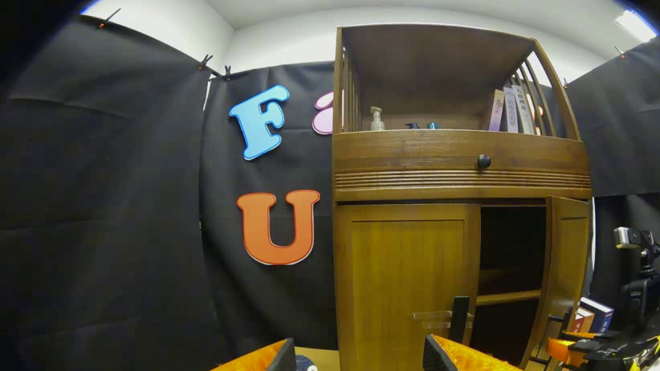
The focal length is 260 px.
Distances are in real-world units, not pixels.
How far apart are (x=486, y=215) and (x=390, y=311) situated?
0.28m

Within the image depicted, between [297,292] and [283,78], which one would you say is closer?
[297,292]

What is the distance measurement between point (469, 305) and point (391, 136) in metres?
0.38

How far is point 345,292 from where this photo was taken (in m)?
0.43

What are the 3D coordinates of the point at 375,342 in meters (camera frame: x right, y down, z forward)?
(0.081, 0.342, 0.404)

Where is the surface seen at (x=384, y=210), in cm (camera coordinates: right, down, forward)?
(9.2, 4.8, 42.7)

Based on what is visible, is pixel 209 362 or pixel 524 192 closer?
pixel 524 192

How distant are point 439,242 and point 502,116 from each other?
515 mm

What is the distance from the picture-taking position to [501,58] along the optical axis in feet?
1.85

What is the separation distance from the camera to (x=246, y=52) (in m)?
1.11

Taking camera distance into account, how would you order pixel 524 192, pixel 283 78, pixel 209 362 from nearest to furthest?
1. pixel 524 192
2. pixel 209 362
3. pixel 283 78

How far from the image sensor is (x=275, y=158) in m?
0.92

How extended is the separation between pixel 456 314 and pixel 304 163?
71.3 cm

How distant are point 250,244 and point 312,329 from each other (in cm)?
41.4

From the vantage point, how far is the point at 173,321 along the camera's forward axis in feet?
1.93

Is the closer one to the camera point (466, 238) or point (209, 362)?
point (466, 238)

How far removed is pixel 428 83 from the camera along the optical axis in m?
0.77

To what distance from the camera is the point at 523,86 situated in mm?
591

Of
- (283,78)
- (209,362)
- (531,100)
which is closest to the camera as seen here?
(531,100)

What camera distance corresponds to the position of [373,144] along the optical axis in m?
0.46

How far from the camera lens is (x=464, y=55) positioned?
598mm

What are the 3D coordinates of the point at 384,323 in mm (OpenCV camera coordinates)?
(96, 288, 404)

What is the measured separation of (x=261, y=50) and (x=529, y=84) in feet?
3.77
